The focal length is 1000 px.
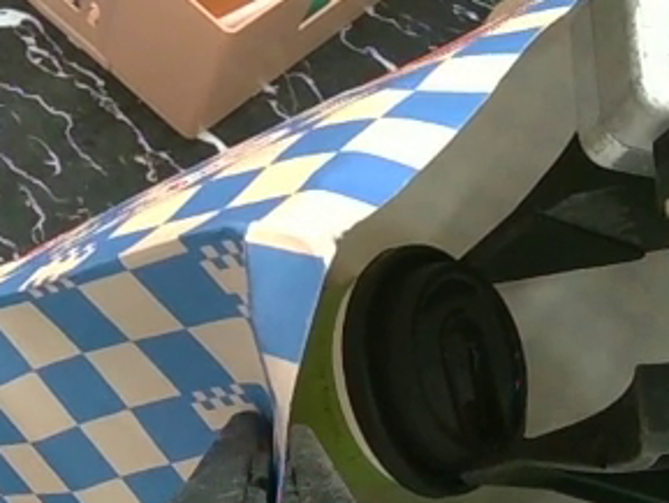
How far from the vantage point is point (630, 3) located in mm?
213

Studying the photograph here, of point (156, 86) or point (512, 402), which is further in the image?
point (156, 86)

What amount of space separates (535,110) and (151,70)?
0.296m

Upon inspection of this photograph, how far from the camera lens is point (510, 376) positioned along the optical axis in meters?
0.364

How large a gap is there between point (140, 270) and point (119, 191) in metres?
0.407

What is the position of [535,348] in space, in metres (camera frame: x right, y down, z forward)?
(0.076, 0.037, 0.384)

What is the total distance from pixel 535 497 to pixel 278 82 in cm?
34.4

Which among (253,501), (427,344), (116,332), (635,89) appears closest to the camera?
(253,501)

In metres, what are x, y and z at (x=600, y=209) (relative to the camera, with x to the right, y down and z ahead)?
(0.084, -0.013, 0.325)

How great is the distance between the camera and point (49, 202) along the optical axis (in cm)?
52.0

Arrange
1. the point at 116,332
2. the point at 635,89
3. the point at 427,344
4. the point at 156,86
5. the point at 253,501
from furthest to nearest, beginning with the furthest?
the point at 156,86 > the point at 427,344 > the point at 635,89 > the point at 116,332 > the point at 253,501

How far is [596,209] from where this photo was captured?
1.066 ft

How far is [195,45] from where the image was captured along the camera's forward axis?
0.525m

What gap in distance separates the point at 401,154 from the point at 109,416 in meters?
0.066

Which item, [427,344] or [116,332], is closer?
[116,332]

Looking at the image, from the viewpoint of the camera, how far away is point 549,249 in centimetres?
35.0

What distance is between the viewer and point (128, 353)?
15.2cm

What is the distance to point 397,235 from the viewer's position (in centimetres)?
36.6

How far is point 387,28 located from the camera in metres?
0.684

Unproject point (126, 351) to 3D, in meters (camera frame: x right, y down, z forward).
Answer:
(-0.032, 0.015, 0.152)

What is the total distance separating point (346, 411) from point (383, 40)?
390mm

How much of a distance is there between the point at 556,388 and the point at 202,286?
26.6 centimetres

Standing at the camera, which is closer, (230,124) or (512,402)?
(512,402)
